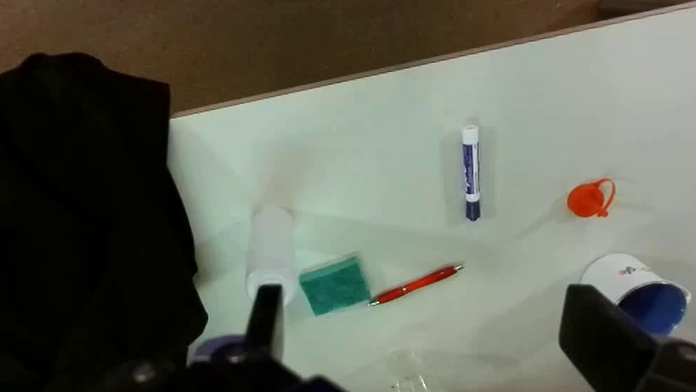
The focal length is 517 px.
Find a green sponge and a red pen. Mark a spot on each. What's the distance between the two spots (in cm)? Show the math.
Green sponge: pixel (335, 285), depth ~ 68.7 cm
Red pen: pixel (414, 285), depth ~ 69.7 cm
Gap across the image ~ 10.9 cm
Depth gap = 69.7 - 68.7 = 1.0 cm
Straight-line distance = sqrt(gap across the image**2 + depth gap**2) = sqrt(10.9**2 + 1.0**2) = 10.9 cm
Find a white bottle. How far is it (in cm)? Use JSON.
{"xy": [271, 246], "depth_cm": 56.1}
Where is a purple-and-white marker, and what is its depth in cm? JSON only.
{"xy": [470, 173], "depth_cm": 61.8}
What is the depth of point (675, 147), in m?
0.635
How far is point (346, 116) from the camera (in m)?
0.599
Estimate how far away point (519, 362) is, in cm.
77.9
